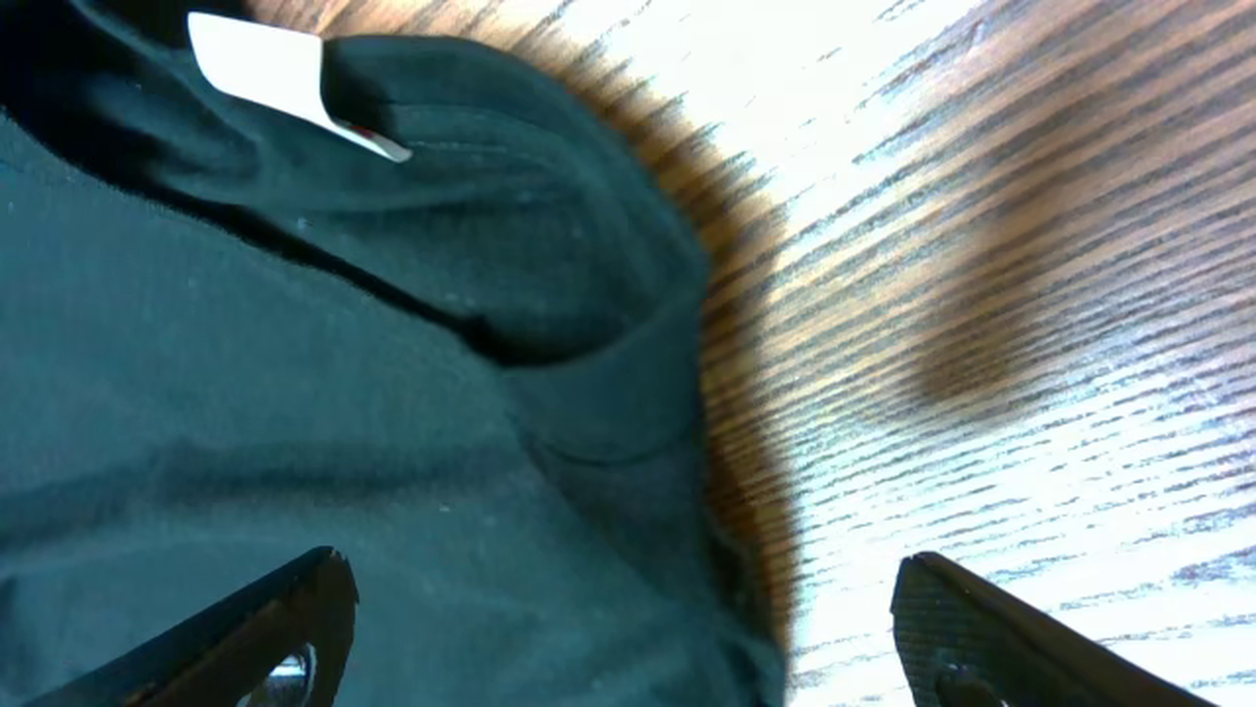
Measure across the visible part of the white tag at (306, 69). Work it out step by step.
Real size ≈ 1.6 cm
Edge pixels: (289, 112), (319, 37)
Size in the image = √((319 − 289)² + (112 − 37)²) = 81 px
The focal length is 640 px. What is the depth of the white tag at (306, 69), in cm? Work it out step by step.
Distance = focal length × real size / size in the image = 640 × 1.6 / 81 = 12.6 cm
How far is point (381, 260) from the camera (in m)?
0.137
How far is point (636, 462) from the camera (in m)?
0.135
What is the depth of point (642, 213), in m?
0.117
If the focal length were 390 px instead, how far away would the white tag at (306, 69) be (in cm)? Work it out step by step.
Distance = focal length × real size / size in the image = 390 × 1.6 / 81 = 7.7 cm
